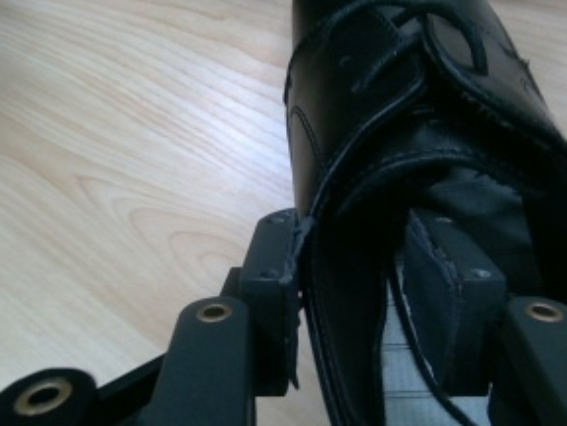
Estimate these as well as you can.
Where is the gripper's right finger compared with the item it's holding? The right finger is inside the opening of the black shoe.
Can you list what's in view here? A black shoe, gripper fingers, a wood-grain surface
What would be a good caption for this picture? Robot gripper grasping a black shoe
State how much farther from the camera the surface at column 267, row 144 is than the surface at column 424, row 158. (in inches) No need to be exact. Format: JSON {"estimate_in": 6}
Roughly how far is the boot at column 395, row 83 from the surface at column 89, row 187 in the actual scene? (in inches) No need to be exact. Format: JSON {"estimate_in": 8}
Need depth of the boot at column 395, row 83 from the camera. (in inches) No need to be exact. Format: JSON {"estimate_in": 4}
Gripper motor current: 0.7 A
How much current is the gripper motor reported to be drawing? 0.7 A
